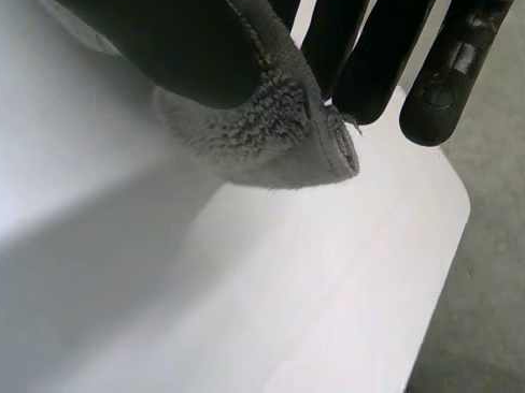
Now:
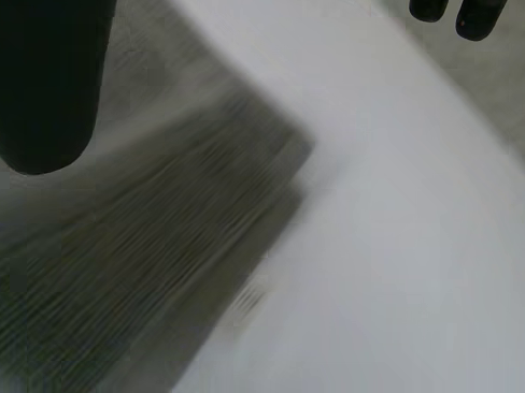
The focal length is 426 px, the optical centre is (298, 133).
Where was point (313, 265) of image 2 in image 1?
[272, 205]
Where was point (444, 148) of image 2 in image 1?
[391, 144]
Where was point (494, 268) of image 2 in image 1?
[408, 235]
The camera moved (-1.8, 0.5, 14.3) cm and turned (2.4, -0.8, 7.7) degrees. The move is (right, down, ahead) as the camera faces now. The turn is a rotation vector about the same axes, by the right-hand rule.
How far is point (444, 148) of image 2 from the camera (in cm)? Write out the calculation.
Match in image 1: (391, 144)
Lens distortion: small
With the camera's turn undone = (391, 144) rotated by (-2.4, 0.8, -7.7) degrees = (399, 149)
Shift in x = 399 - 444 = -45 px
Pixels from centre = 399 - 298 = 101 px
Depth = (focal length * move right - pixels from centre * move ahead) / shift = (426 * (-1.8) - 101 * 14.3) / (-45) = (-766.8 - 1444.3) / (-45) = -2211.1 / (-45) = 49.1 cm
